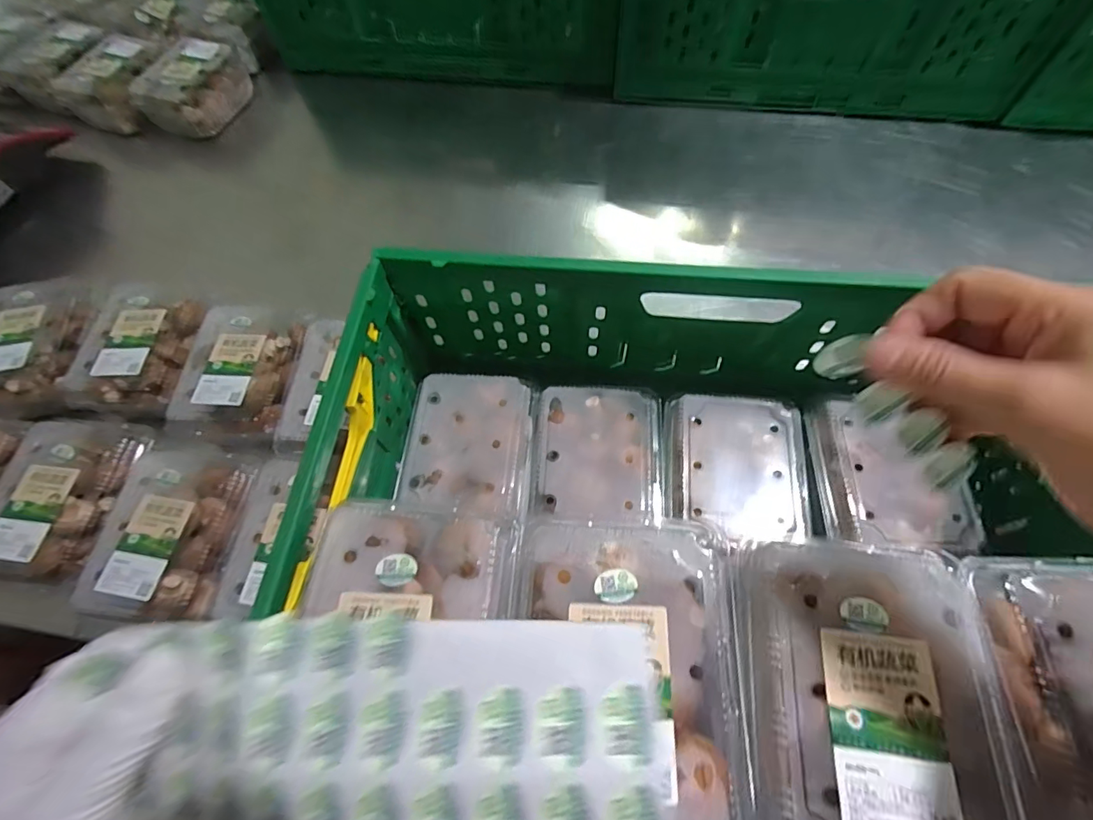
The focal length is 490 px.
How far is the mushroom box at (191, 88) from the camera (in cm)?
79.9
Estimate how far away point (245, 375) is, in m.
0.544
